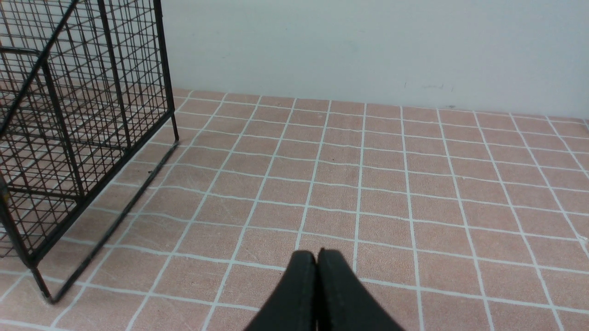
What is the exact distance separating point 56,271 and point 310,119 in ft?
1.094

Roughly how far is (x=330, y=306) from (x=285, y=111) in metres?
0.500

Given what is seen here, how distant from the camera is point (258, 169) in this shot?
45.8 centimetres

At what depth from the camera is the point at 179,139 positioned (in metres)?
0.507

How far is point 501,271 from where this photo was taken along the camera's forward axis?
341 millimetres

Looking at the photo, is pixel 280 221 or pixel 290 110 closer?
pixel 280 221

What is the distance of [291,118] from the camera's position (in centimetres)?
55.4

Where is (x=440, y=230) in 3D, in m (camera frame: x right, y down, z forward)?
(0.125, 0.052, 0.381)

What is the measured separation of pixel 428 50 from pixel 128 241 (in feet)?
1.358

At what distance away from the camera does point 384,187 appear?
0.433m

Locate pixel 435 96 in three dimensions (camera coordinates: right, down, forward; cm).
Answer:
(18.0, -10.4, 56.8)

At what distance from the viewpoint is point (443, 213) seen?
39.9cm

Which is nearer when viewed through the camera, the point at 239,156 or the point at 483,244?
the point at 483,244

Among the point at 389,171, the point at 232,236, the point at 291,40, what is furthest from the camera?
the point at 291,40

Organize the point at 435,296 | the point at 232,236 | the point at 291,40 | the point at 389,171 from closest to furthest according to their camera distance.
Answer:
the point at 435,296
the point at 232,236
the point at 389,171
the point at 291,40

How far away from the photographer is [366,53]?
0.547 m

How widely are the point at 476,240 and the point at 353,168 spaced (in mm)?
148

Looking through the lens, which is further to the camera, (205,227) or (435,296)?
(205,227)

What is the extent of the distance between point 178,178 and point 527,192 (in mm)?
360

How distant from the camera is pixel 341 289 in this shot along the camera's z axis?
91 mm

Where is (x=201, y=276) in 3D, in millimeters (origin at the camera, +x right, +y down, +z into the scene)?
(-82, 84, 338)

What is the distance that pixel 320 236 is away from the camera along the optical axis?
377mm

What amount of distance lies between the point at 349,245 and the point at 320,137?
0.182 metres
